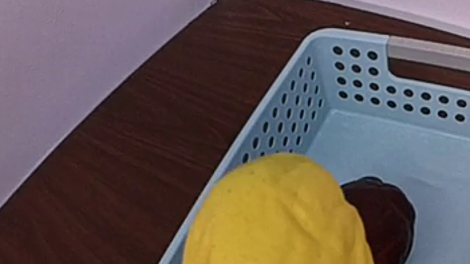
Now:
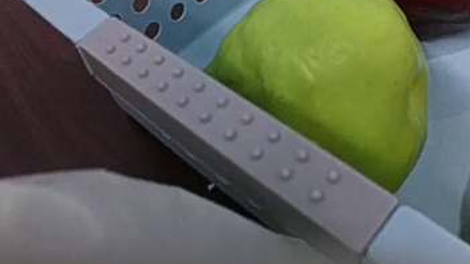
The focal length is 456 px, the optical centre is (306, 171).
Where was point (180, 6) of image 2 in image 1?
out of view
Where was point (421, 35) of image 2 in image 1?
out of view
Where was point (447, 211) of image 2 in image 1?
out of view
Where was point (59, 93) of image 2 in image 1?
out of view
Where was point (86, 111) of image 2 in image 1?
out of view
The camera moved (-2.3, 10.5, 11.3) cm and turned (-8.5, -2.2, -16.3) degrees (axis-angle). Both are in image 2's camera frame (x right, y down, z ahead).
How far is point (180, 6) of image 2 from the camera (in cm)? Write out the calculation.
Same point in image 1: out of view, so can't triangulate
Depth by eye ≈ 18.6 cm
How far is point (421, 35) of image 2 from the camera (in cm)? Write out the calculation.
Same point in image 1: out of view, so can't triangulate
Depth by eye ≈ 19.0 cm
